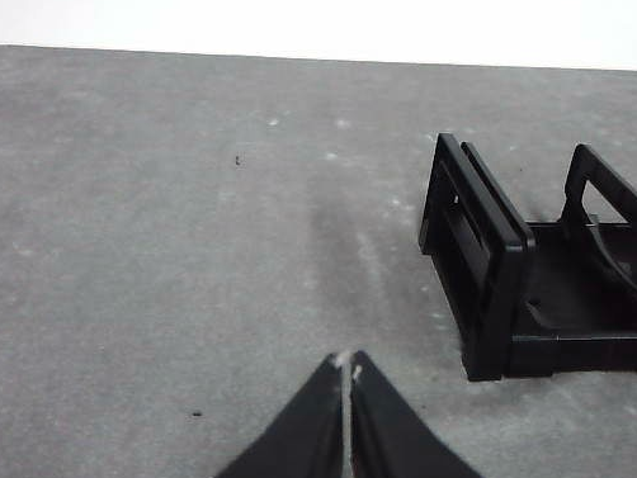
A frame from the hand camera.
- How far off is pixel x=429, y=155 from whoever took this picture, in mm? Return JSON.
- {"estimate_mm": 493}
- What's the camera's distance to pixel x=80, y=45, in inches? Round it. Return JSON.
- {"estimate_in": 27}
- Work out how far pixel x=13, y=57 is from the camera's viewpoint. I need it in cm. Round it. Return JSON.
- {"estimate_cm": 65}
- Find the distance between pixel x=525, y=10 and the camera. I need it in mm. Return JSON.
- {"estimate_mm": 688}
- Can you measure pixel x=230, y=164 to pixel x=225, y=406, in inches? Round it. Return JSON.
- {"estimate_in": 10}
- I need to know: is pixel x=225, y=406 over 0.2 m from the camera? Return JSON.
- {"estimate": true}
